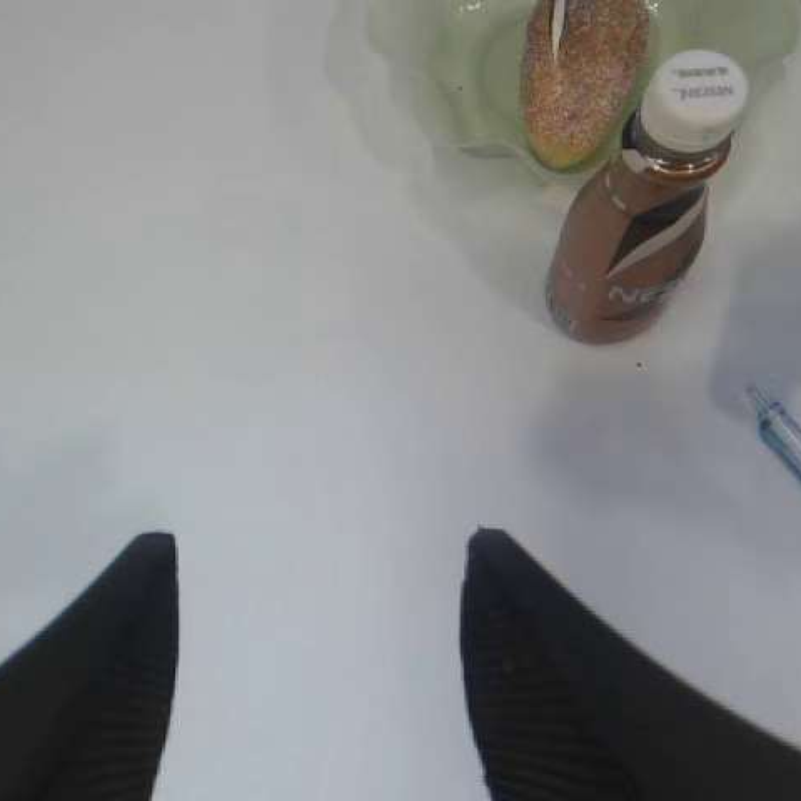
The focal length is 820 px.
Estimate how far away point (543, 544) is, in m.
0.385
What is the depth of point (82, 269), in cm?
47.4
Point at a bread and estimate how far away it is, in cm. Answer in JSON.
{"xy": [574, 87], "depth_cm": 41.6}
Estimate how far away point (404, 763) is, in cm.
35.9
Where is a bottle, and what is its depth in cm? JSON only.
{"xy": [633, 229], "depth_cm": 32.7}
